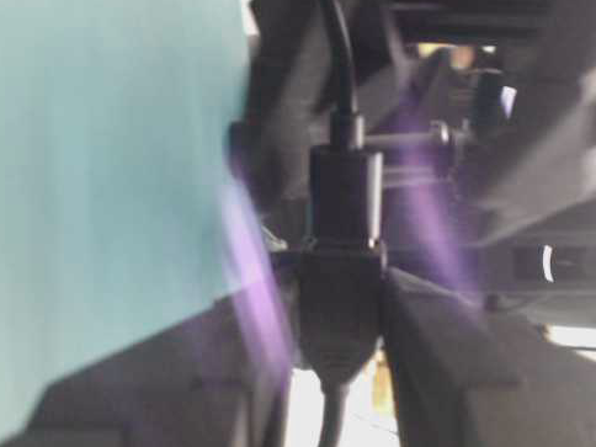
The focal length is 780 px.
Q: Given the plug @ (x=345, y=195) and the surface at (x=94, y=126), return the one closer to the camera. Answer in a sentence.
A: It looks like the plug @ (x=345, y=195) is nearer.
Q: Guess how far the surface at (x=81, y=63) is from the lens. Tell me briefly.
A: Close to 312 mm.
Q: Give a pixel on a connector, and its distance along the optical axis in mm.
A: (x=338, y=301), 160 mm
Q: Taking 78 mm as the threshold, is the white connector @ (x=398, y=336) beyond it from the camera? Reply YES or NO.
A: I can't tell, because I don't see any white connector.
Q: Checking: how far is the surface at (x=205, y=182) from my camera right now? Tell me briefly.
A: About 438 mm.
